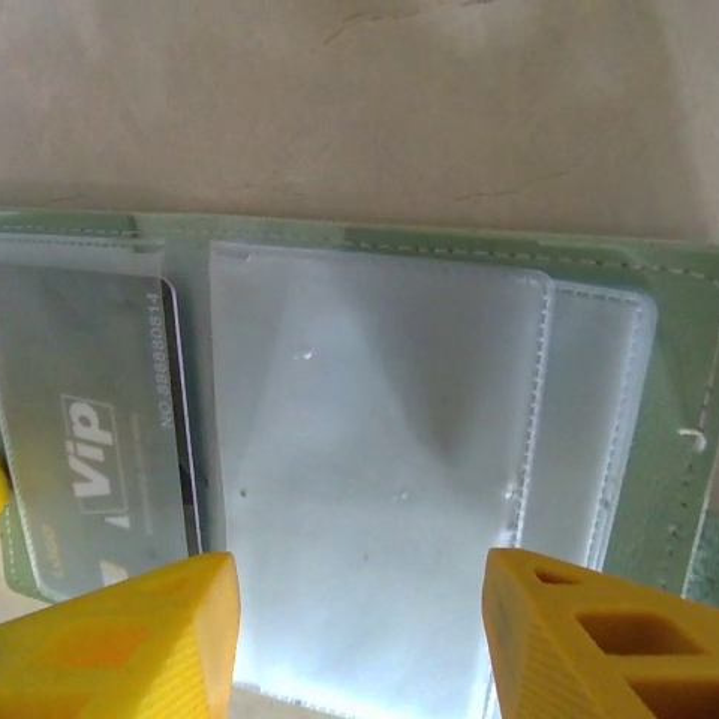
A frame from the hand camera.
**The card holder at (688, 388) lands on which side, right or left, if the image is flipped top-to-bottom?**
Right.

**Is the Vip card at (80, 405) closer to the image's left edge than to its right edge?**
Yes.

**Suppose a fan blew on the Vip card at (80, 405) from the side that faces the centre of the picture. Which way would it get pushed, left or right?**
Left.

